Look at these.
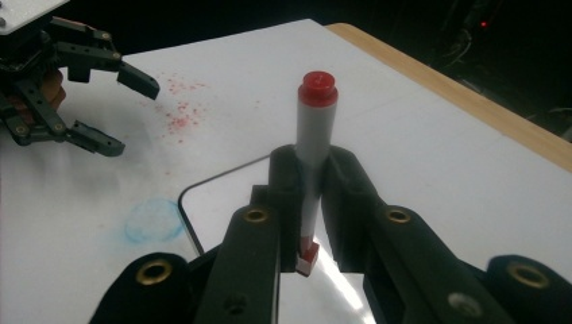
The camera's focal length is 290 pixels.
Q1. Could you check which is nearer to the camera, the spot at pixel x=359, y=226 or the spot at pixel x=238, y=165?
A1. spot at pixel x=359, y=226

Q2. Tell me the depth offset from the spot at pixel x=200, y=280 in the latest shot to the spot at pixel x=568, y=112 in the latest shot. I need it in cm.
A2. 118.7

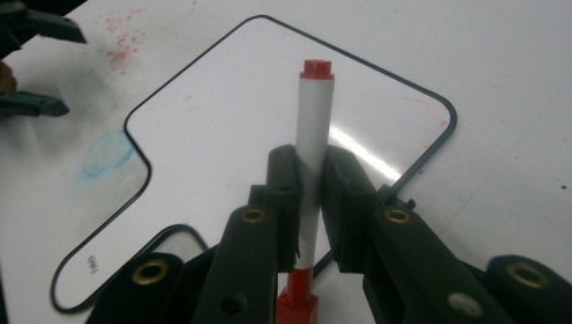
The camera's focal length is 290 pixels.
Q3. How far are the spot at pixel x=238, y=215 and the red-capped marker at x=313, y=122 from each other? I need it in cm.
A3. 3.6

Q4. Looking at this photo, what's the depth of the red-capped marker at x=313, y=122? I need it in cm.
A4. 8.8

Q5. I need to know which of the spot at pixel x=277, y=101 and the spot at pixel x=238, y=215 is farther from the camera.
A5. spot at pixel x=277, y=101

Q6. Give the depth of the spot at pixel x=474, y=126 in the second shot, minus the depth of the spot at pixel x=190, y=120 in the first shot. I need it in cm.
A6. -17.2

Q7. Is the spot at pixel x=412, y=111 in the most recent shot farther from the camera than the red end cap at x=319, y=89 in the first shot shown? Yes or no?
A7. yes

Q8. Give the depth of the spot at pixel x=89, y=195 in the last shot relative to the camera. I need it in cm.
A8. 22.0

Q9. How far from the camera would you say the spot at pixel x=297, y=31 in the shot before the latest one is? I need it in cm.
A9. 52.2

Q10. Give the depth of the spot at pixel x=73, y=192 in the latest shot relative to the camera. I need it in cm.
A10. 22.6

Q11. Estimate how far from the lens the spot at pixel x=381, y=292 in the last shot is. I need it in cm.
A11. 6.7

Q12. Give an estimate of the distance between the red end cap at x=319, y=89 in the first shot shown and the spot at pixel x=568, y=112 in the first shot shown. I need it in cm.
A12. 169.2

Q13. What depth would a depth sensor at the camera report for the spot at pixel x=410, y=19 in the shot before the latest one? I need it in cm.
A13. 137.1

